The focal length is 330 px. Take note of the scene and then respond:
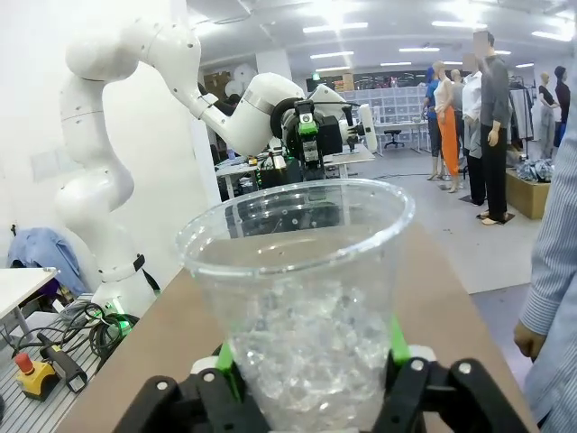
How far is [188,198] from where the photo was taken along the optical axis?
6.097 ft

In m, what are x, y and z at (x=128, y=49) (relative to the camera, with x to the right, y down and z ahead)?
(-0.324, -0.372, 0.566)

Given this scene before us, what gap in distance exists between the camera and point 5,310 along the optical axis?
73.0 centimetres

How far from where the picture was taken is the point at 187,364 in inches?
17.04

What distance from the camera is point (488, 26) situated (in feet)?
12.691

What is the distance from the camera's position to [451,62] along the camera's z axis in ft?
15.686

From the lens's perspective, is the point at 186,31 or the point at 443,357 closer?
the point at 443,357

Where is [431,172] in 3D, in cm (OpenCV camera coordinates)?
(235.9, -86.2, 482.6)

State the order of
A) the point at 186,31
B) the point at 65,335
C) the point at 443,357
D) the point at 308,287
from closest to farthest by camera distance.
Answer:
1. the point at 308,287
2. the point at 443,357
3. the point at 186,31
4. the point at 65,335

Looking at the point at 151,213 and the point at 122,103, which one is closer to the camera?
the point at 122,103

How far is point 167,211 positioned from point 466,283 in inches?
80.31

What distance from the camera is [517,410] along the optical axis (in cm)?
23.7

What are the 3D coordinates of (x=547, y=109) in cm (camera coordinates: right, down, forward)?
(414.0, -183.5, 368.8)

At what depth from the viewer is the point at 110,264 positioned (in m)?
0.730

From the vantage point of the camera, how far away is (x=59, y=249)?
6.720 ft

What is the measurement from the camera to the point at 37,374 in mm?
519

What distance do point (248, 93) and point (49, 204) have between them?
223.8 centimetres

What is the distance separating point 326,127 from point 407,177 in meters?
4.836

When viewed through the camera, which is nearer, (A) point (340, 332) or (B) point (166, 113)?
(A) point (340, 332)

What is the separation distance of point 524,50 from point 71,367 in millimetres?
7012

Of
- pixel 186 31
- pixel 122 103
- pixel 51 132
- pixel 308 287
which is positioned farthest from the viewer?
pixel 51 132

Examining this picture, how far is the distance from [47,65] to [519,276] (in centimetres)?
366.4

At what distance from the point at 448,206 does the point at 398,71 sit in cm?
276.2
